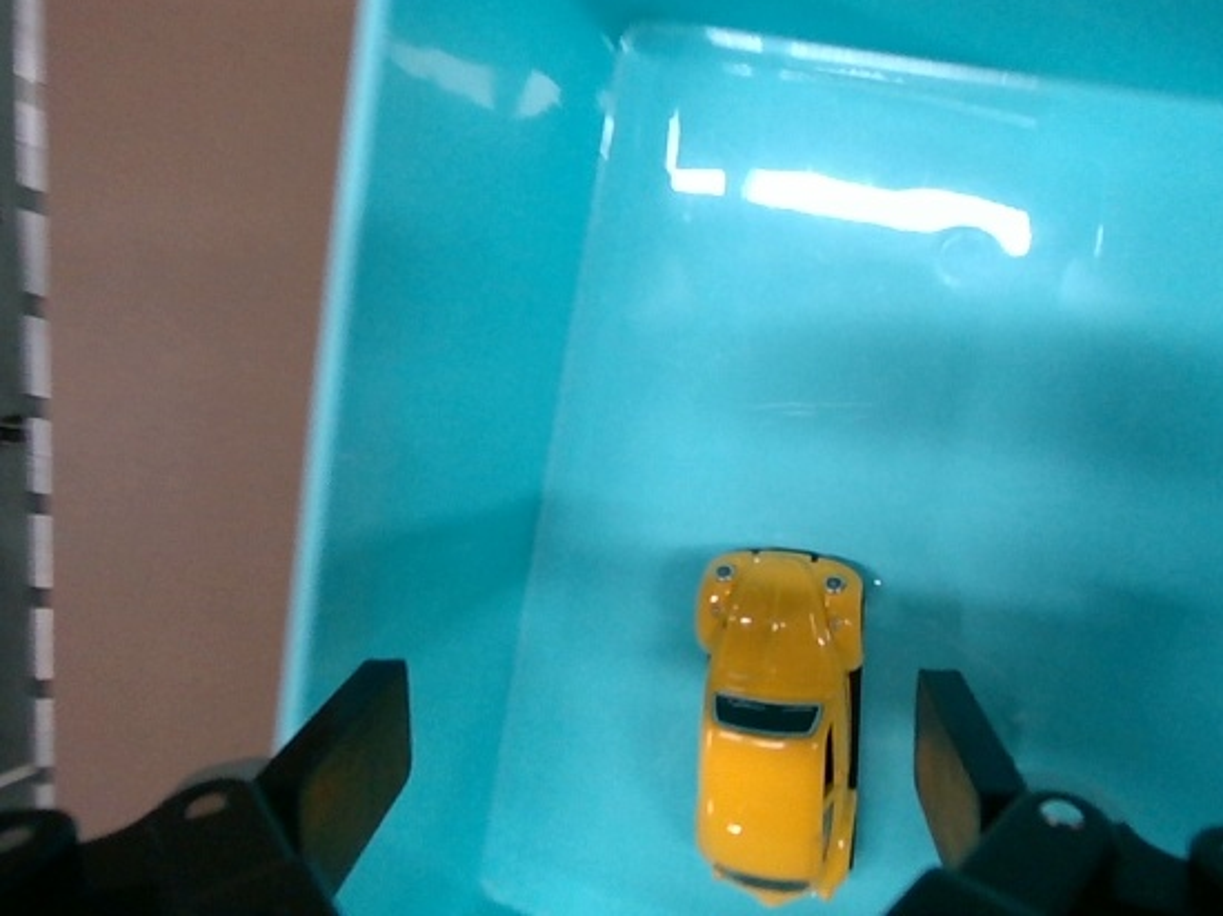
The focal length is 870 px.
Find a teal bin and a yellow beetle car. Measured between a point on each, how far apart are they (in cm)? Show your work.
Teal bin: at (917, 214), depth ~ 24.8 cm
Yellow beetle car: at (779, 610), depth ~ 24.1 cm
Difference across the image ~ 11.9 cm
Depth difference = 24.8 - 24.1 = 0.7 cm
Distance = sqrt(difference across the image**2 + depth difference**2) = sqrt(11.9**2 + 0.7**2) = 11.9 cm
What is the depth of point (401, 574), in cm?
21.4
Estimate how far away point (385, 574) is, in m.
0.21
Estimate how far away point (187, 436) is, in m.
0.32
